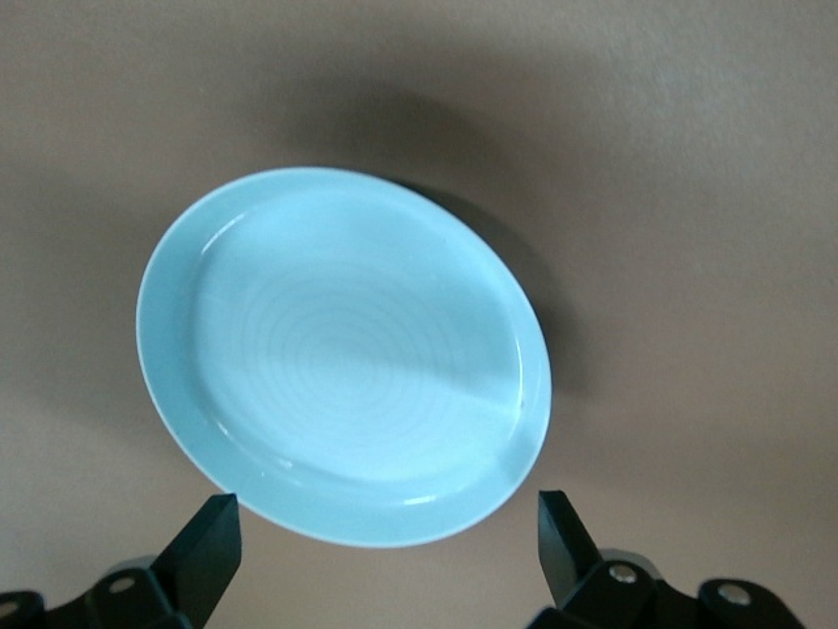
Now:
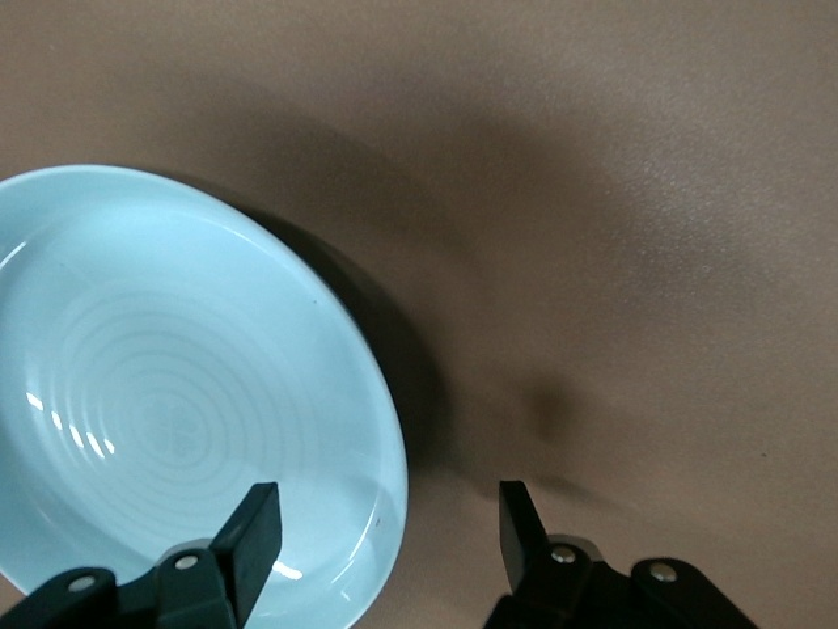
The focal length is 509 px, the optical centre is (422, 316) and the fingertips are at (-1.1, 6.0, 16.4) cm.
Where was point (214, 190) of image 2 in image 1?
[351, 167]
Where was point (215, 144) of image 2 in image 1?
[340, 132]
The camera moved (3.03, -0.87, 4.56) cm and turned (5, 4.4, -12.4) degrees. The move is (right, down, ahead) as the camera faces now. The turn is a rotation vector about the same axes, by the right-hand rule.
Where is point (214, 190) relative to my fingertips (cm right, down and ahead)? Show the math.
Match in image 1: (351, 167)
Lens distortion: small
Corrected for the turn = (351, 167) rotated by (-5, -4.4, 12.4) degrees = (342, 197)
Shift in x = 342 - 214 = 128 px
Pixels from centre = 342 - 422 = -80 px
Depth = (focal length * move right - pixels from centre * move ahead) / shift = (509 * 3.03 - (-80) * 4.56) / 128 = (1542.27 - (-364.8)) / 128 = 1907.07 / 128 = 14.9 cm
Right of the camera = (x - centre x) * depth / focal length = (214 - 422) * 14.9 / 509 = -6.1 cm
Down from the camera = (y - centre y) * depth / focal length = (190 - 316) * 14.9 / 509 = -3.7 cm
Offset = (right, down, depth) - fingertips = (-6.1, -3.7, 14.9) - (-1.1, 6.0, 16.4) = (-5.0, -9.7, -1.5) cm
Between the fingers? no
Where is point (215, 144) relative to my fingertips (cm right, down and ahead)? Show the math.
Match in image 1: (340, 132)
Lens distortion: small
Corrected for the turn = (340, 132) rotated by (-5, -4.4, 12.4) degrees = (339, 161)
Shift in x = 339 - 215 = 124 px
Pixels from centre = 339 - 422 = -83 px
Depth = (focal length * move right - pixels from centre * move ahead) / shift = (509 * 3.03 - (-83) * 4.56) / 124 = (1542.27 - (-378.48)) / 124 = 1920.75 / 124 = 15.5 cm
Right of the camera = (x - centre x) * depth / focal length = (215 - 422) * 15.5 / 509 = -6.3 cm
Down from the camera = (y - centre y) * depth / focal length = (144 - 316) * 15.5 / 509 = -5.2 cm
Offset = (right, down, depth) - fingertips = (-6.3, -5.2, 15.5) - (-1.1, 6.0, 16.4) = (-5.2, -11.2, -0.9) cm
Between the fingers? no
